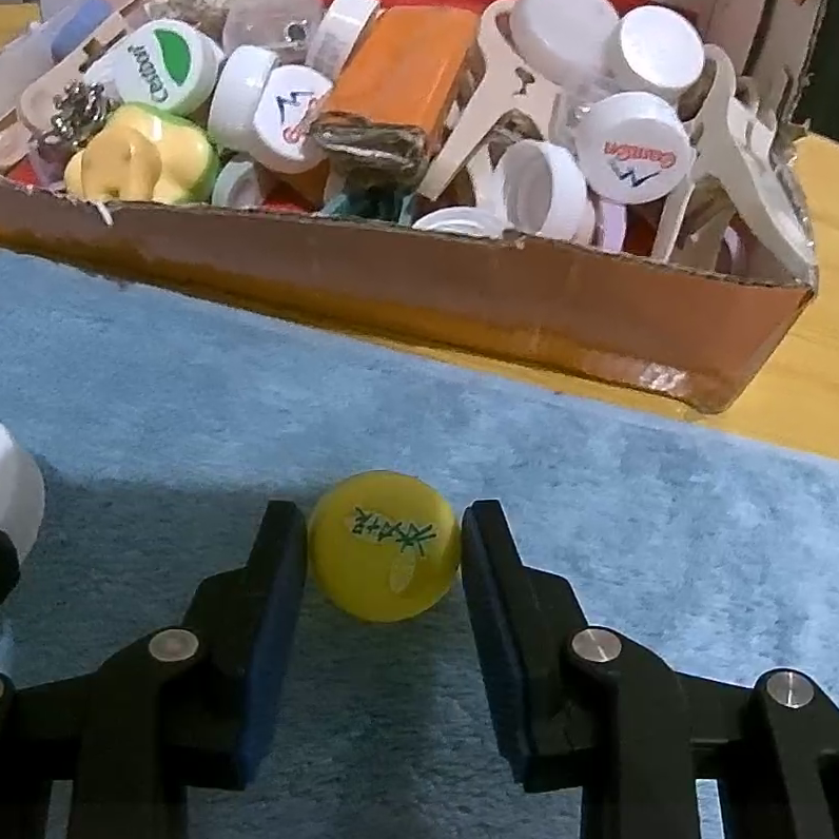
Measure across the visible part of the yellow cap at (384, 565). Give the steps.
Actual size ~ 2.9 cm
Edge pixels: (384, 471), (384, 623)
Apparent size = 623 - 471 = 152 px
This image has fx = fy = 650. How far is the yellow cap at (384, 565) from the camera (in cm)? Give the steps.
Depth = focal length * actual size / apparent size = 650 * 2.9 / 152 = 12.4 cm
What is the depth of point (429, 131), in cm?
15.7
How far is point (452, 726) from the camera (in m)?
0.12
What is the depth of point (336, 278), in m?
0.16
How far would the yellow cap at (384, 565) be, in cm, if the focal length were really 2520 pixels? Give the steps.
Depth = focal length * actual size / apparent size = 2520 * 2.9 / 152 = 48.1 cm
